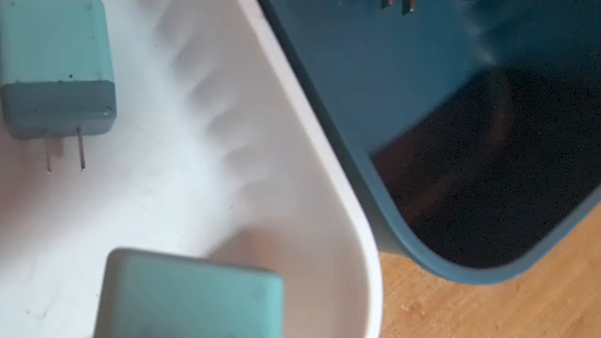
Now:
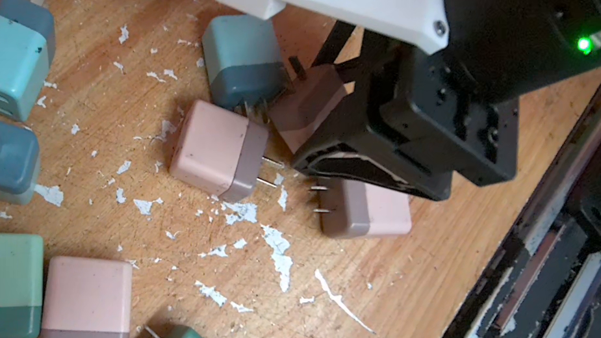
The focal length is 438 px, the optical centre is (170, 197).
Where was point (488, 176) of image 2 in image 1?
moved
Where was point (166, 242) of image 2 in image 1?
out of view
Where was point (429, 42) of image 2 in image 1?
out of view
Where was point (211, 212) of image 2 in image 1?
out of view
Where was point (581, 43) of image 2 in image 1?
out of view
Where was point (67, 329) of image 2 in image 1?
out of view
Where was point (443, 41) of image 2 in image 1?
out of view
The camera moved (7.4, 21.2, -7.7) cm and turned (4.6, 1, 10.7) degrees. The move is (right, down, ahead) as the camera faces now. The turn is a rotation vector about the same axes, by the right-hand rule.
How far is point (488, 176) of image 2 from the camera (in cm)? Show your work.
In image 1: it moved, so can't triangulate
Estimated depth ≈ 18.4 cm
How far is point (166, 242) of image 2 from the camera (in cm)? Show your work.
In image 1: out of view, so can't triangulate
Estimated depth ≈ 24.7 cm
